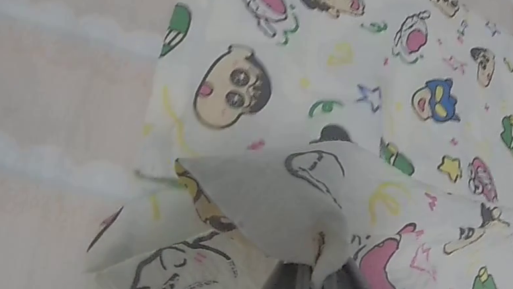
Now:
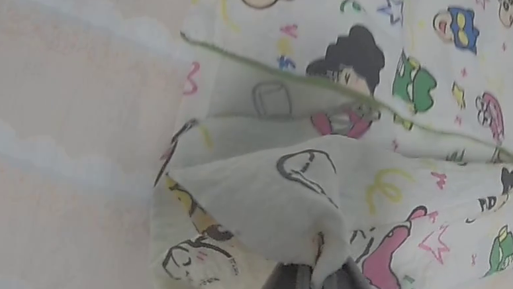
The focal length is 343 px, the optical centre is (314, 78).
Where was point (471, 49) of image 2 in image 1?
[453, 119]
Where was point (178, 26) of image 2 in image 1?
[138, 167]
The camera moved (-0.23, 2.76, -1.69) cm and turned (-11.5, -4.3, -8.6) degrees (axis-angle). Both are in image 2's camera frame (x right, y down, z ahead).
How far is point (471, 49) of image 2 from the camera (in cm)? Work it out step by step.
In image 1: (453, 119)
Lens distortion: too large to triangulate
Depth by eye ≈ 29.0 cm
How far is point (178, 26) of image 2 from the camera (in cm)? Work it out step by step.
In image 1: (138, 167)
Lens distortion: too large to triangulate
Depth by eye ≈ 18.2 cm
